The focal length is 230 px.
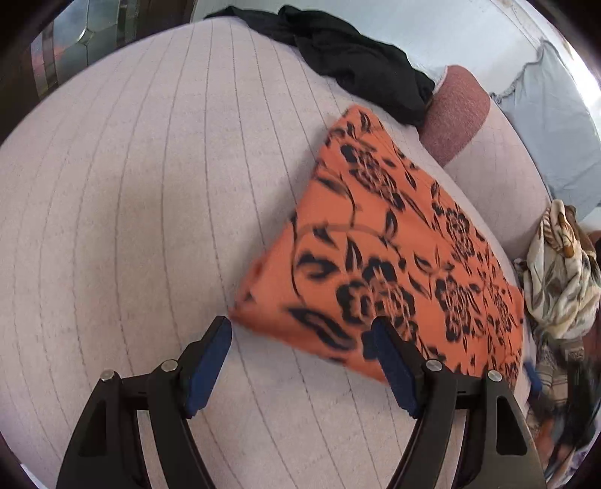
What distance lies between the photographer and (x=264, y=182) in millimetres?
181

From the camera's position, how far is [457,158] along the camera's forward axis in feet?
1.19

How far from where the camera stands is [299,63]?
0.902 ft

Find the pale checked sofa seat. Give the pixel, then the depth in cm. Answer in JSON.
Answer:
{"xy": [150, 226], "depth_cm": 13.3}

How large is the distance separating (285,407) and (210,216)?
0.14 meters

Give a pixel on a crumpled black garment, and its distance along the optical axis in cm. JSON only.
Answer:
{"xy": [357, 64], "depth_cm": 24.7}

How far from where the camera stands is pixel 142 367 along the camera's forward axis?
103mm

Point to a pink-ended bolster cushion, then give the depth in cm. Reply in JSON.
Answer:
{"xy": [458, 113], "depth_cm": 30.9}

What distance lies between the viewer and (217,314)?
13.4 cm

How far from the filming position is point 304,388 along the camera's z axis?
140mm

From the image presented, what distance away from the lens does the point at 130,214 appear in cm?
12.8

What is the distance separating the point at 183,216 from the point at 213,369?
0.352ft

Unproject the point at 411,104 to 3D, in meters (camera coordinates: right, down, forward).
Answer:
(0.186, -0.257, 0.287)

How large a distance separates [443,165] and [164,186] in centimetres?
49.1

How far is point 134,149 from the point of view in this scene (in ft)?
0.47

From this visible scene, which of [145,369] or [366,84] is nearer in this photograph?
[145,369]

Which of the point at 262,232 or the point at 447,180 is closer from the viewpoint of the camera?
the point at 262,232

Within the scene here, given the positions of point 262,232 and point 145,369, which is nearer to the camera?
point 145,369

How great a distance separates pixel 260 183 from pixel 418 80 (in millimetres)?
382

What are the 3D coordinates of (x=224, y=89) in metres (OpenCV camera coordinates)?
(-0.087, -0.194, 0.202)
